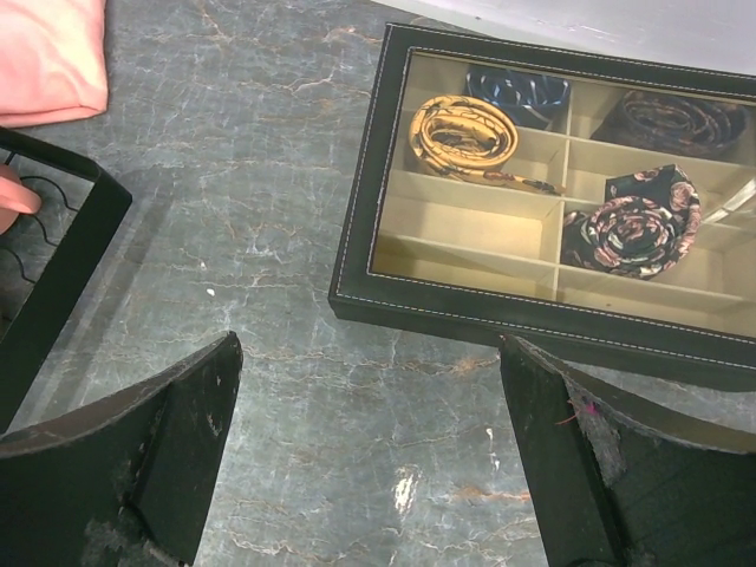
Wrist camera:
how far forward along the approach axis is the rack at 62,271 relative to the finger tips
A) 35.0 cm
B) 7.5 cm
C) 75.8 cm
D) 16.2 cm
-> D)
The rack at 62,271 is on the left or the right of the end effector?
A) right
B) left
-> B)
